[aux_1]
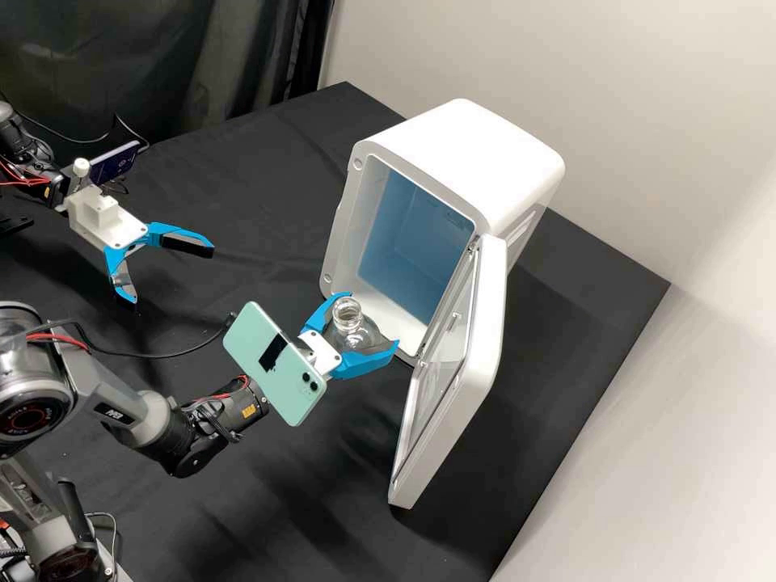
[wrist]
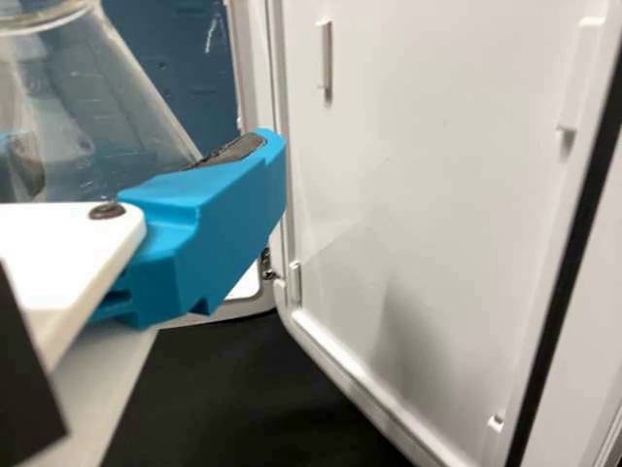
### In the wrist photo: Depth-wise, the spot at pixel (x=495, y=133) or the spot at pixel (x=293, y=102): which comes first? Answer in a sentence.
The spot at pixel (x=495, y=133) is closer.

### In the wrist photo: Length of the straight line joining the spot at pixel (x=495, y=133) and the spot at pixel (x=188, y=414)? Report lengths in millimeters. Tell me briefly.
Looks like 283 millimetres.

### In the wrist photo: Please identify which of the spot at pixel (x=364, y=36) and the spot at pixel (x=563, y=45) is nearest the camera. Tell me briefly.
The spot at pixel (x=563, y=45), it seems.

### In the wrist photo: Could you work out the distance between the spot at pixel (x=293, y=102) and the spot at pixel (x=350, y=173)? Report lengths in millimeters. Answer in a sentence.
I'd say 70 millimetres.

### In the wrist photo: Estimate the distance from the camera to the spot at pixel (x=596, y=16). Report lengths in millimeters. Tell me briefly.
Close to 128 millimetres.

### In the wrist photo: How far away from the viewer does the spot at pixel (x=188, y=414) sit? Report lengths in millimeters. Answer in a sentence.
I'd estimate 319 millimetres.

